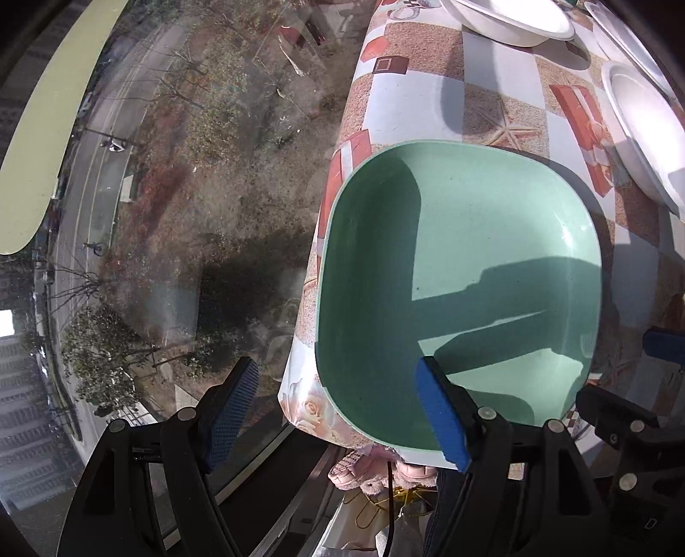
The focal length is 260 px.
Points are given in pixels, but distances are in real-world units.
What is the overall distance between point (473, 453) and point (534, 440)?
2.7 centimetres

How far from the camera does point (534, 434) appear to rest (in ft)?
0.20

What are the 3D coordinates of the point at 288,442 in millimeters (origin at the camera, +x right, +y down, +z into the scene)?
(-95, 295, 450)

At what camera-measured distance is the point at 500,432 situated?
0.06 meters

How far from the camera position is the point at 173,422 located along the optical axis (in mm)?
64

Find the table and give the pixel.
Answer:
[505, 107]

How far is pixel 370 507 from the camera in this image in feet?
2.00

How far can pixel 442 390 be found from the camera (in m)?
0.09

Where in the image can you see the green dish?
(463, 274)

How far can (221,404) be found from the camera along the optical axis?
0.08m

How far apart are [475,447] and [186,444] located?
83 millimetres

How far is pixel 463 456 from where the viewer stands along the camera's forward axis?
6.1 centimetres

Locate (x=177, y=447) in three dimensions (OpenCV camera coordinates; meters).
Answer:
(-0.045, 0.044, 0.055)

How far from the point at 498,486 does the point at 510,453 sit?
13 mm

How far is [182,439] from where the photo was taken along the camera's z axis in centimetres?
5.8
